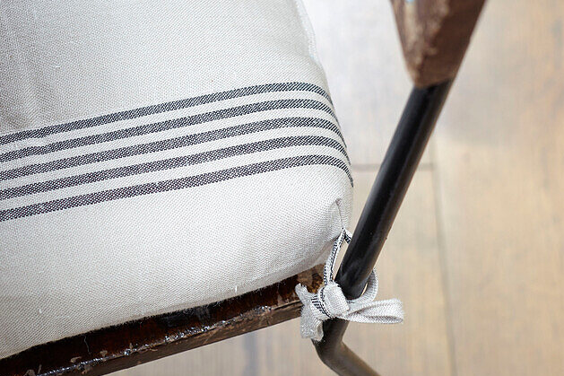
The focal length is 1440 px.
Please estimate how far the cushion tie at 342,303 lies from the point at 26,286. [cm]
20.9cm
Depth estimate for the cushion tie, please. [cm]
97.1cm
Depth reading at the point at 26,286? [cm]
94.0cm
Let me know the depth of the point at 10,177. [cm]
96.5cm
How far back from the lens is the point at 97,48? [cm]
101.9cm
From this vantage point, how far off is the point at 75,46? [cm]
102.1cm
